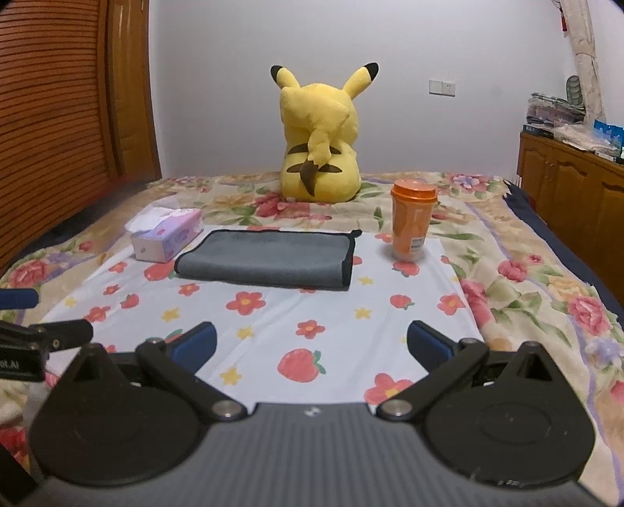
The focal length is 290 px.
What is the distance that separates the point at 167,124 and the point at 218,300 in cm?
193.7

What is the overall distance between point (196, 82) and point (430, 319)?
2012mm

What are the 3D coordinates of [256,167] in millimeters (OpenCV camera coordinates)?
(-383, -592, 1872)

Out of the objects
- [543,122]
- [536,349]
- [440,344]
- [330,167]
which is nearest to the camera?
[536,349]

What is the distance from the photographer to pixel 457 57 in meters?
1.320

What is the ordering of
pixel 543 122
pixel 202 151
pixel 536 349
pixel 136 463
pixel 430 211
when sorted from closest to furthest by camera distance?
pixel 136 463
pixel 536 349
pixel 430 211
pixel 543 122
pixel 202 151

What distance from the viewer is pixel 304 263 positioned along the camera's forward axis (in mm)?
477

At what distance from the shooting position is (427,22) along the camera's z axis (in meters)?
1.241

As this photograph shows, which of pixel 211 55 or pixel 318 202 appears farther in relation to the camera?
pixel 211 55

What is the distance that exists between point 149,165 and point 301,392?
206.8 cm

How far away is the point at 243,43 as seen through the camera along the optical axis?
1.450 m

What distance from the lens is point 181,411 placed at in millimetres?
51

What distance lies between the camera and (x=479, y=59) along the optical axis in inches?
50.52

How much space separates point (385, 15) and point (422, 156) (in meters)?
0.962

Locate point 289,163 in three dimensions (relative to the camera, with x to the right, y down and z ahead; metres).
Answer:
(-0.071, -0.268, 0.818)

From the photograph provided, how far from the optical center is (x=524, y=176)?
1487mm

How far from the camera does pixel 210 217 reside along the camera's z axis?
0.780 meters

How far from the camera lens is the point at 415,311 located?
1.272 ft

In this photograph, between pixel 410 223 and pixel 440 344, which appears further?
pixel 410 223

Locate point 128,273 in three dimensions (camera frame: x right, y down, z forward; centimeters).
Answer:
(-36.3, 3.7, 48.5)

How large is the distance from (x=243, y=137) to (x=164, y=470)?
6.482ft

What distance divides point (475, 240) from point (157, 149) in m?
2.139

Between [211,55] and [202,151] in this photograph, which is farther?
[202,151]
